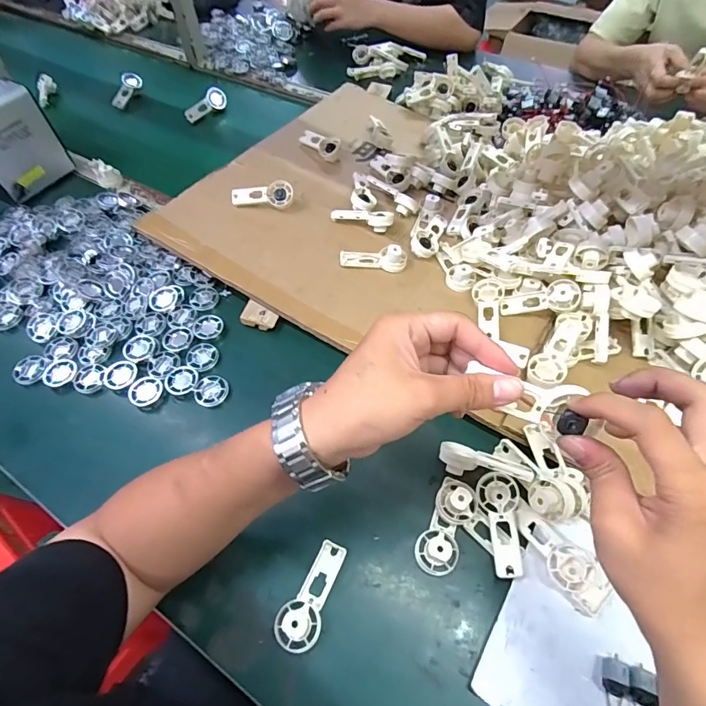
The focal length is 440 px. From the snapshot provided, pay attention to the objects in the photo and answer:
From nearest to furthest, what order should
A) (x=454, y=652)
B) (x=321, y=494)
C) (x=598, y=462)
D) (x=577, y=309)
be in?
(x=598, y=462)
(x=454, y=652)
(x=321, y=494)
(x=577, y=309)

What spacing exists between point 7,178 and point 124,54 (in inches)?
29.77

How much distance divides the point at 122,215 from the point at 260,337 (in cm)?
34.7

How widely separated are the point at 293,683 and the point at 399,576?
12.5 centimetres

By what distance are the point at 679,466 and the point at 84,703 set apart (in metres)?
0.354

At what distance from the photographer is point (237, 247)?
2.050ft

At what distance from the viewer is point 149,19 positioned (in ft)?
4.233

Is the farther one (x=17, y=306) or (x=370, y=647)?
(x=17, y=306)

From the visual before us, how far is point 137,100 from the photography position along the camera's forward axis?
1010mm

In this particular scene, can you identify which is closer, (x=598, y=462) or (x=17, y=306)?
(x=598, y=462)

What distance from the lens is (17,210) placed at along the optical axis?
0.739 metres

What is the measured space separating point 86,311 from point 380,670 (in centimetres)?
55.3

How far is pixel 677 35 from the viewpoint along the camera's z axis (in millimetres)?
979

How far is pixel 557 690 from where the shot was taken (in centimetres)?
36.4

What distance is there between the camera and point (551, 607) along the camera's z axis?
1.293 feet

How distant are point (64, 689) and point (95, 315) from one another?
462mm

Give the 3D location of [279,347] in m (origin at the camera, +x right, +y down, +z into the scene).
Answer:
(-0.096, -0.008, 0.574)

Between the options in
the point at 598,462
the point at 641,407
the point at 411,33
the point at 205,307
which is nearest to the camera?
the point at 641,407

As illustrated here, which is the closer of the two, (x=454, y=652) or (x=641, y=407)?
(x=641, y=407)

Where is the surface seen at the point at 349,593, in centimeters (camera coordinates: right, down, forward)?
(-0.3, 22.3, 40.8)

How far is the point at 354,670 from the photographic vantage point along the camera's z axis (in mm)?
380

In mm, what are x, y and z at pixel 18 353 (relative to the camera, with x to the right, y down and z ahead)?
(-437, 0, 573)

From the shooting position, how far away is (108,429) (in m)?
0.504
